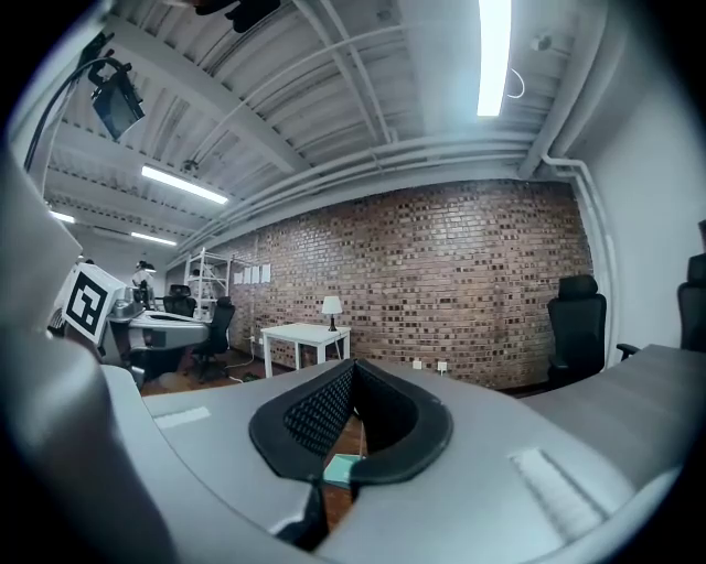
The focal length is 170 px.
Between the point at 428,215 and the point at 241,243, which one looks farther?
the point at 241,243

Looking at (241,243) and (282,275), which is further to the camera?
(241,243)

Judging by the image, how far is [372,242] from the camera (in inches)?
74.28

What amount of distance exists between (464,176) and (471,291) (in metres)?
1.315

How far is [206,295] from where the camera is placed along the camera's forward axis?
107.76 inches

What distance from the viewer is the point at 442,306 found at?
1532 millimetres

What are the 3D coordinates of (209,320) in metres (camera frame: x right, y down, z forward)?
(-2.983, 0.851, 2.695)

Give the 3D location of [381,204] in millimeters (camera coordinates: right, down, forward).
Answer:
(315, -898, 1893)

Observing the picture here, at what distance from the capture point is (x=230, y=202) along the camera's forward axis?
2709mm

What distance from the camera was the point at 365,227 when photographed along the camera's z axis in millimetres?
1937

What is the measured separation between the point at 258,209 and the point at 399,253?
92.52 inches

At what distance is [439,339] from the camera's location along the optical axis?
1504mm

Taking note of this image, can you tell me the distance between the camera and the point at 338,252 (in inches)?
80.38

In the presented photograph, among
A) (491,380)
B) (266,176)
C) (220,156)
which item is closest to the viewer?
(491,380)

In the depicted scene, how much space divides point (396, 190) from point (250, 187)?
2.474 m

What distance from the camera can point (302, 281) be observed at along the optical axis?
7.244ft

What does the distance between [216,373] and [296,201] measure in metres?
2.759

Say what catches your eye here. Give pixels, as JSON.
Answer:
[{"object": "teal pan", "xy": [344, 469]}]
